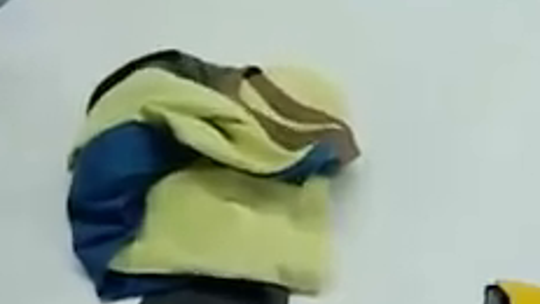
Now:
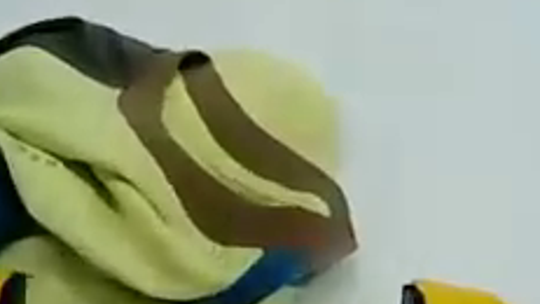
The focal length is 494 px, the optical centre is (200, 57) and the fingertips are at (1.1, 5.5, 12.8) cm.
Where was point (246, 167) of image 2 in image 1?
[294, 118]
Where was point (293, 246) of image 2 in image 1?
[325, 144]
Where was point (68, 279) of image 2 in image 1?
[205, 186]
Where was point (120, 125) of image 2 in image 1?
[226, 99]
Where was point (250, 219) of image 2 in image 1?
[302, 135]
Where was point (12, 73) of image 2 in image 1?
[152, 80]
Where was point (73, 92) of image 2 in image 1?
[192, 87]
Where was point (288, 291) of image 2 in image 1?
[324, 182]
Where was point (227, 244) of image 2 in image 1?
[294, 144]
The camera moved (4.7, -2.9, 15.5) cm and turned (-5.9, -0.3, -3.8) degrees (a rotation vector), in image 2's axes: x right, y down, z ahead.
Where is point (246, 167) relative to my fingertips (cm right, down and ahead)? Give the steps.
Same point in image 1: (294, 118)
Lens distortion: small
Without the rotation = (294, 118) rotated by (5.9, 0.3, 3.8) degrees = (293, 73)
Parallax in y = 73 - 167 = -94 px
Pixels from centre = 73 - 57 = 16 px
Depth = (focal length * move down - pixels from centre * move ahead) / parallax = (494 * (-2.9) - 16 * 15.5) / (-94) = (-1432.6 - 248) / (-94) = -1680.6 / (-94) = 17.9 cm
Right of the camera = (x - centre x) * depth / focal length = (246 - 200) * 17.9 / 494 = 1.7 cm
Down from the camera = (y - centre y) * depth / focal length = (167 - 57) * 17.9 / 494 = 4.0 cm
Offset = (right, down, depth) - fingertips = (1.7, 4.0, 17.9) - (1.1, 5.5, 12.8) = (0.6, -1.5, 5.1) cm
Would closing now pinch that exact spot? no
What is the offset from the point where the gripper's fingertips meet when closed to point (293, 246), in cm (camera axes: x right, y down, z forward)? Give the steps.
Same point in image 1: (325, 144)
Lens distortion: noticeable, but triangulation still works here
Without the rotation = (325, 144) rotated by (5.9, 0.3, 3.8) degrees = (322, 100)
Parallax in y = 100 - 246 = -146 px
Pixels from centre = 100 - 57 = 43 px
Depth = (focal length * move down - pixels from centre * move ahead) / parallax = (494 * (-2.9) - 43 * 15.5) / (-146) = (-1432.6 - 666.5) / (-146) = -2099.1 / (-146) = 14.4 cm
Right of the camera ~ 2.9 cm
Down from the camera ~ 5.9 cm
Offset = (right, down, depth) - fingertips = (2.9, 5.9, 14.4) - (1.1, 5.5, 12.8) = (1.8, 0.4, 1.6) cm
Would closing now pinch that exact spot? no
